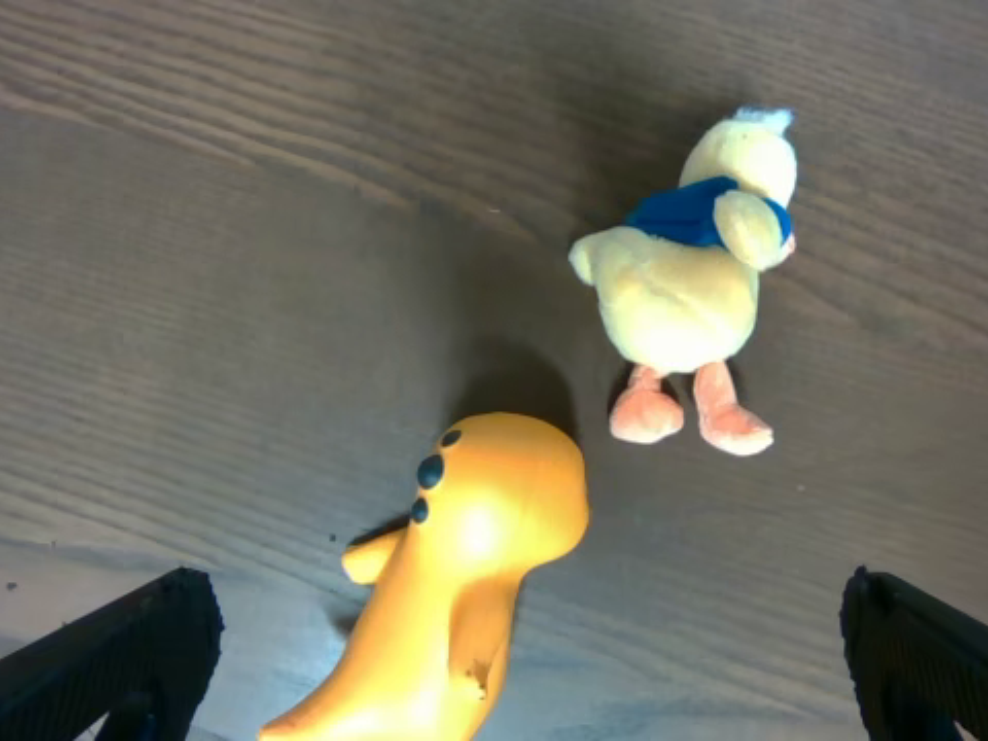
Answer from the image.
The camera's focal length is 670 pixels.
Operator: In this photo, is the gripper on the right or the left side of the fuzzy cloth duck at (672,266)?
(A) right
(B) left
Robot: B
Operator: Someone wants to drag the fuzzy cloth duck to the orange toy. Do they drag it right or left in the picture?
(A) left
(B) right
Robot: A
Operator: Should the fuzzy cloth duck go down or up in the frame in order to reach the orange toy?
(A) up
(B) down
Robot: B
